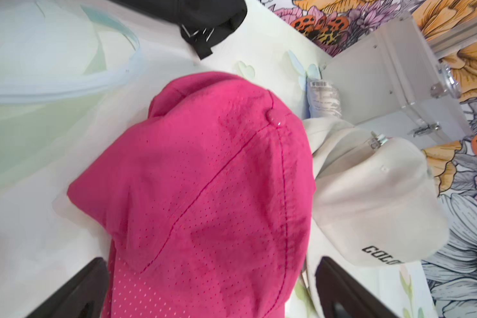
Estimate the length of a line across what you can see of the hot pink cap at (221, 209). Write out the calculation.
True span ≈ 14.9 cm
Edge pixels: (81, 209), (311, 209)
Span in the image = 311 - 81 = 230 px
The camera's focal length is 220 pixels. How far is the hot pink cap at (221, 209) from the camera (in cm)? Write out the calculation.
Depth = focal length · true span / span in the image = 220 · 14.9 / 230 = 14.3 cm
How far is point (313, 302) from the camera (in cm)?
24.7
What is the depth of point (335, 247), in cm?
26.8
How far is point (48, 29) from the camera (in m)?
0.176
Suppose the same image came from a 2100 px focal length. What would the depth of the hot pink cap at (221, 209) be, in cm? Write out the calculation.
Depth = focal length · true span / span in the image = 2100 · 14.9 / 230 = 136.0 cm
